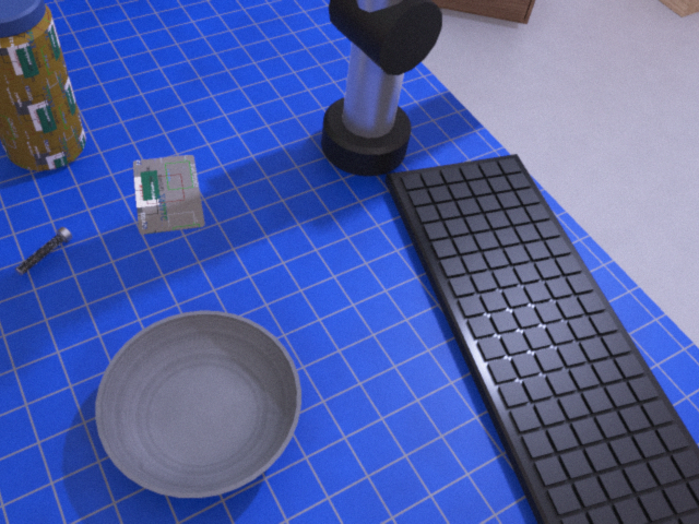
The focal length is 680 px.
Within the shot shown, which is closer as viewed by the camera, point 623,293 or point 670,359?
point 670,359

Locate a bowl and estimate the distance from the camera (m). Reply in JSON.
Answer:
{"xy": [198, 404], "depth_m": 0.465}

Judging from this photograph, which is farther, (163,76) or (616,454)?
(163,76)

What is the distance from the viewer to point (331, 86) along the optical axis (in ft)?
2.262

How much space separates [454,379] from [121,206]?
0.309 meters

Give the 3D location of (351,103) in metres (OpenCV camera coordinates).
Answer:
(0.001, -0.136, 0.578)

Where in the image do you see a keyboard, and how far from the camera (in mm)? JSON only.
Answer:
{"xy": [552, 354], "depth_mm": 505}

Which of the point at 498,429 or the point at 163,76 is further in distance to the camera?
the point at 163,76

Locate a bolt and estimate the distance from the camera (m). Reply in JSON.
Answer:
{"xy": [44, 250], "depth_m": 0.523}

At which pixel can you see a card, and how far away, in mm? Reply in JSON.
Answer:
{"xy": [167, 194], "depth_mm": 580}

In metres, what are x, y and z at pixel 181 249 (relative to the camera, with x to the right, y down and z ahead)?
(-0.137, -0.010, 0.548)

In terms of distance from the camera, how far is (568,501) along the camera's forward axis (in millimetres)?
440

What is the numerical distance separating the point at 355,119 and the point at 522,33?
5.540 ft

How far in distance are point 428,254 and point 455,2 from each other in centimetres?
174.8

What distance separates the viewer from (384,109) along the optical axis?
576 millimetres

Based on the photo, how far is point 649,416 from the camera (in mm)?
483

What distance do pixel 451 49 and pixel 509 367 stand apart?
5.484 ft

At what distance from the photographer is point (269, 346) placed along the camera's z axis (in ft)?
1.557

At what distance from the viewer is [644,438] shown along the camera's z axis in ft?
1.549

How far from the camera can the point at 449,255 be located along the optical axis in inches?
21.73

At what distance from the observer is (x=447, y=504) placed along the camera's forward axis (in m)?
0.447
